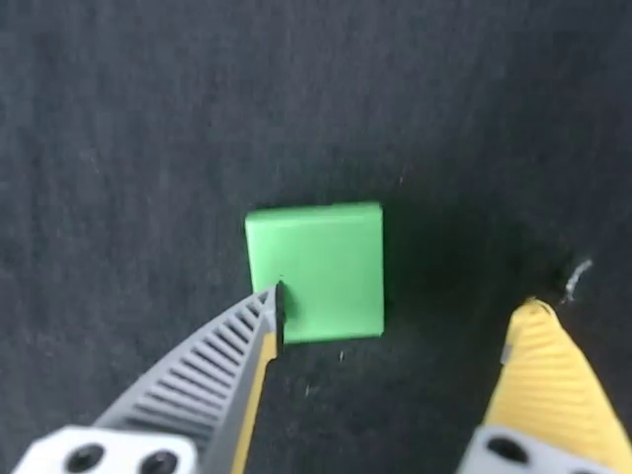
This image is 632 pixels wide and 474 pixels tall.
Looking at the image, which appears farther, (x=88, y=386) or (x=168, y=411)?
(x=88, y=386)

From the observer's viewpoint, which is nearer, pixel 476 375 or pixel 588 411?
pixel 588 411

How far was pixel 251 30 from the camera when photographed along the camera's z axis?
9.7 centimetres

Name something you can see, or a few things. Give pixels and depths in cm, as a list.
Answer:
- green square [316,272]: 11.3 cm

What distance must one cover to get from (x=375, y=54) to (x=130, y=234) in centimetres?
7.2

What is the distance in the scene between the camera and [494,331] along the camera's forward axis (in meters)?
0.123

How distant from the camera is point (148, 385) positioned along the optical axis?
0.087 meters

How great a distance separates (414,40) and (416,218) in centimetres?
4.1

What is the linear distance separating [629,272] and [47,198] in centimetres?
14.8

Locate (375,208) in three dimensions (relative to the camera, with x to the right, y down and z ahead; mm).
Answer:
(17, -6, 109)

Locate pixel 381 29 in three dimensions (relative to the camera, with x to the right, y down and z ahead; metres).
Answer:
(0.016, -0.043, 0.097)

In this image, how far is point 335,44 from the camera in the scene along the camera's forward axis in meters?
0.098

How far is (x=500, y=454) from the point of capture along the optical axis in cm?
7.2

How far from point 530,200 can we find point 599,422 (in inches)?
2.03

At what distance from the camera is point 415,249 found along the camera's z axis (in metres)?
0.116

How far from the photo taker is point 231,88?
10.1cm

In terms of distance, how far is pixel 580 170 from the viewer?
0.354ft

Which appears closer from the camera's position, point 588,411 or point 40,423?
point 588,411
